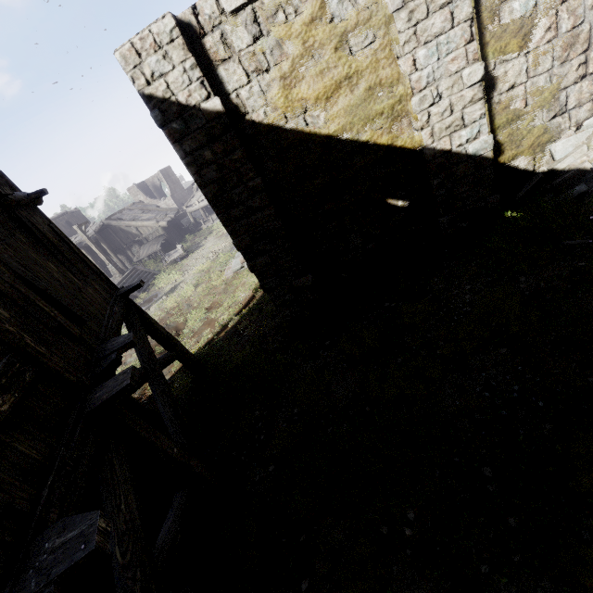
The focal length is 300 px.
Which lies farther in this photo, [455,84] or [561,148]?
[561,148]

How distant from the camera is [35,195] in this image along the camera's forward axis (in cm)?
640

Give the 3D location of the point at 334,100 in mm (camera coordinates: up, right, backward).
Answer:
(3966, 759, -6000)

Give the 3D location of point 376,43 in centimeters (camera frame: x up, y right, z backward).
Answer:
(473, 150, -554)

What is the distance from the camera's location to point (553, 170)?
21.0 ft

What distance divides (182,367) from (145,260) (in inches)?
989

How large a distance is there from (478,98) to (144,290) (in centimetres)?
2319

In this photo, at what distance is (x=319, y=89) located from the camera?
232 inches

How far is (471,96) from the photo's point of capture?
5781 millimetres

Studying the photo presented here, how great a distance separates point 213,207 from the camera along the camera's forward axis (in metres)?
6.85

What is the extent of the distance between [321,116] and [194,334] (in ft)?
36.8

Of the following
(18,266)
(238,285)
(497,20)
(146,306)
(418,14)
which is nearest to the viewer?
(18,266)

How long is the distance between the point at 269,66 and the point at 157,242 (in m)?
28.4

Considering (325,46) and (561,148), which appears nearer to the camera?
(325,46)

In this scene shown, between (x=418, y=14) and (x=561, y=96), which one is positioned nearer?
(x=418, y=14)

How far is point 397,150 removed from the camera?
21.3 ft

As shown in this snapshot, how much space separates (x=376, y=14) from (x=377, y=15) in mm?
22

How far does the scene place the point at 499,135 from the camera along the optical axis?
6.45 metres

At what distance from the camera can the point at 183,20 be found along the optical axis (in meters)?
5.37

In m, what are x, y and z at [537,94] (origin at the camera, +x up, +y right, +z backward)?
(4.11, 4.93, -6.05)

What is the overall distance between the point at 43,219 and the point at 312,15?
688 centimetres

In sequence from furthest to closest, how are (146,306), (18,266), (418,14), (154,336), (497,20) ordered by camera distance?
(146,306) → (154,336) → (497,20) → (418,14) → (18,266)

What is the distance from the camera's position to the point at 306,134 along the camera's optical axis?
6312 millimetres
